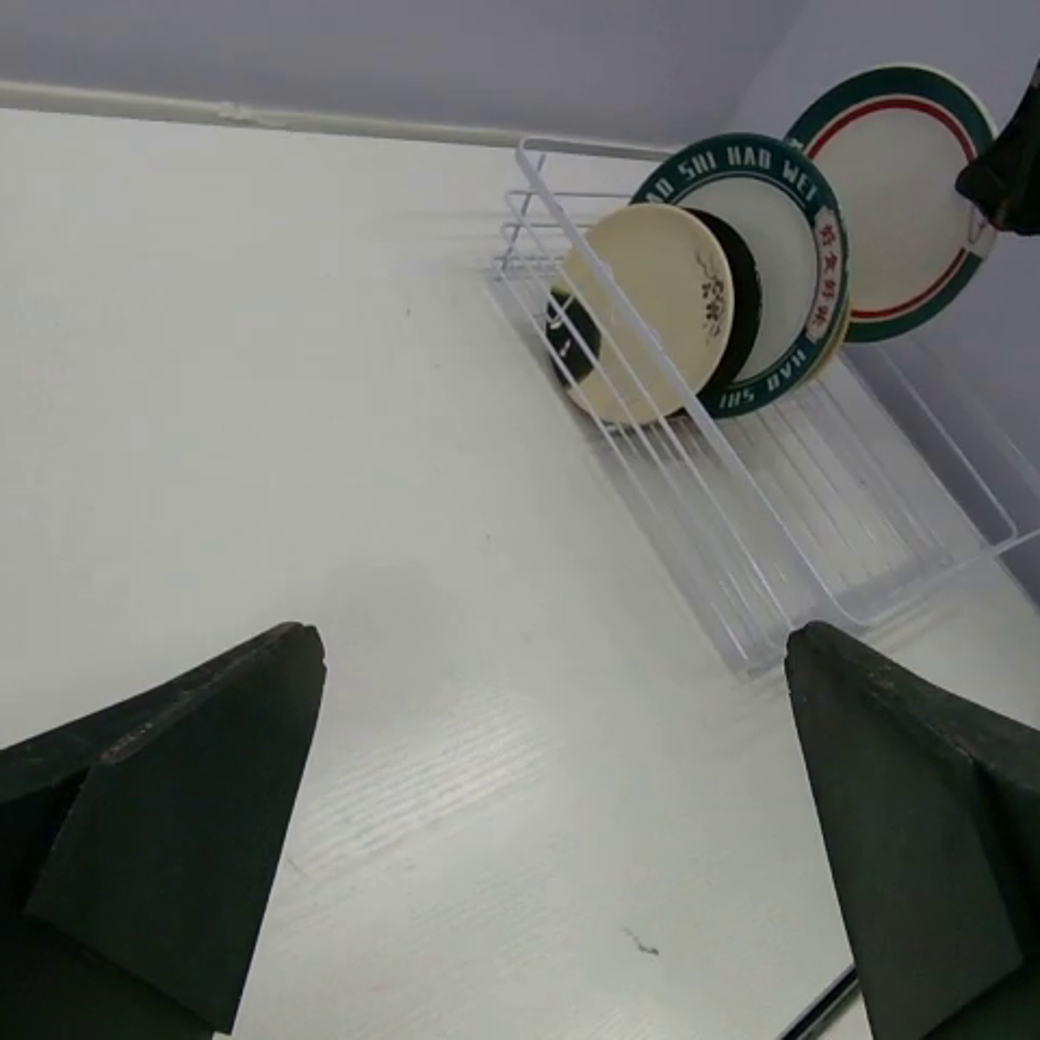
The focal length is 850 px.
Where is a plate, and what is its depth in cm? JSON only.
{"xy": [895, 131], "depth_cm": 61.7}
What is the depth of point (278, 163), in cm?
62.4
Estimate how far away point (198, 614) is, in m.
0.41
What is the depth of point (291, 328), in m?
0.54
